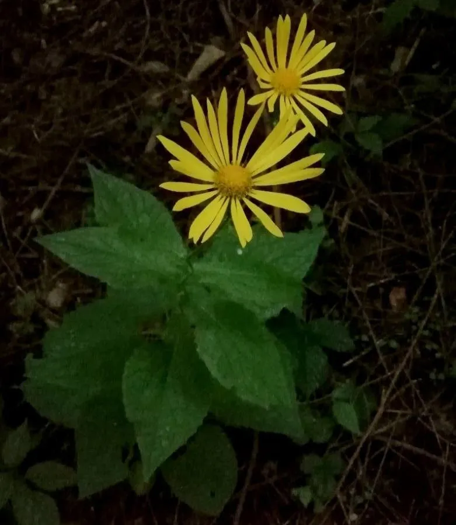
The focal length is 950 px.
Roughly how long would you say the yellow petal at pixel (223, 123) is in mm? 29 millimeters, roughly.
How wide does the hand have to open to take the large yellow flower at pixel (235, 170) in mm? About 63 millimeters across.
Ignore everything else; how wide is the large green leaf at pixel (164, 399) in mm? Something like 32 millimeters.
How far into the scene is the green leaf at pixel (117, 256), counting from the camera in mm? It's about 350 millimeters away.
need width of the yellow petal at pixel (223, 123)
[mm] I'd say 3 millimeters.
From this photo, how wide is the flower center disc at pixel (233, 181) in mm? About 14 millimeters, judging by the image.
